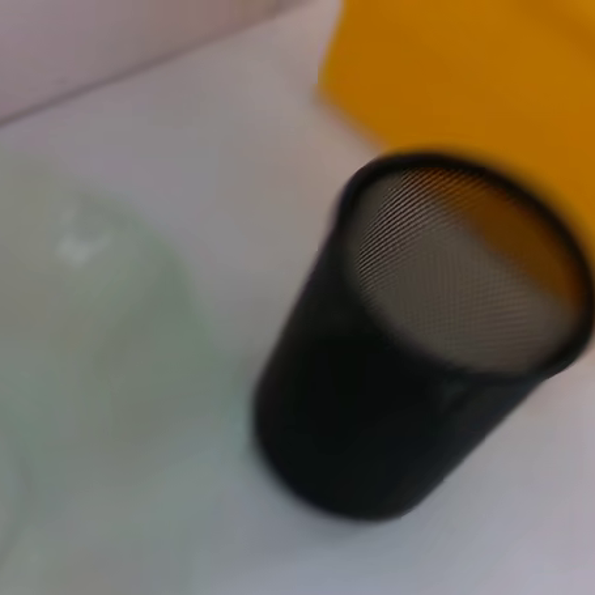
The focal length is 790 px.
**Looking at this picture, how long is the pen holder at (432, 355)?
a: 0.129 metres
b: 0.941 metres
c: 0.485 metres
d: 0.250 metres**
a: 0.129 metres

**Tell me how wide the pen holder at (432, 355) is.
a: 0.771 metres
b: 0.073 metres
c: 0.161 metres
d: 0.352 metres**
b: 0.073 metres

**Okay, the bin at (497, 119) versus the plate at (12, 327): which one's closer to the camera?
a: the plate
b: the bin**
a: the plate

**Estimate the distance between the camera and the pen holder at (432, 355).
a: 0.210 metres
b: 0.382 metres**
a: 0.210 metres

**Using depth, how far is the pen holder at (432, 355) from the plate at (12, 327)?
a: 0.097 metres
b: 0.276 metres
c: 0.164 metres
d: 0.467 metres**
c: 0.164 metres

